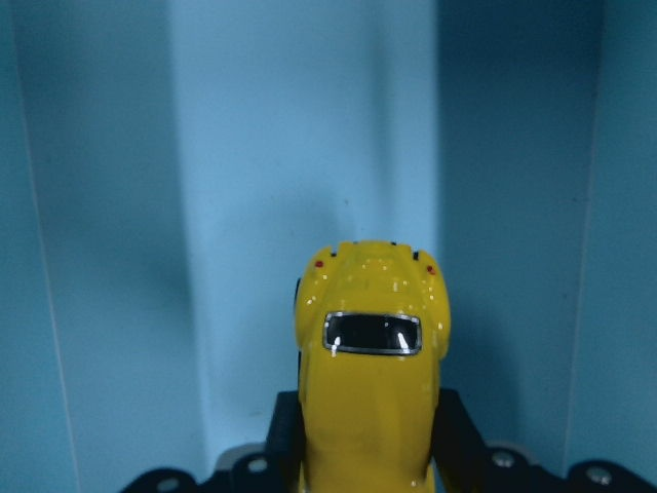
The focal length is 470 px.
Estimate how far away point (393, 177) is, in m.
0.184
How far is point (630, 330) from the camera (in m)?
0.169
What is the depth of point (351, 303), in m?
0.136
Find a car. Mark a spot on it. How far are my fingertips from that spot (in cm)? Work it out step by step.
Where the fingertips would meet: pixel (366, 421), depth ≈ 16.0 cm
Car: pixel (370, 350), depth ≈ 13.3 cm
Forward = object depth − fingertip depth = 13.3 − 16.0 = -2.7 cm
Right of the fingertips ≈ -0.1 cm
Down from the fingertips ≈ -3.0 cm
Total distance = √(forward² + right² + down²) = √((-2.7)² + (-0.1)² + (-3.0)²) = 4.0 cm
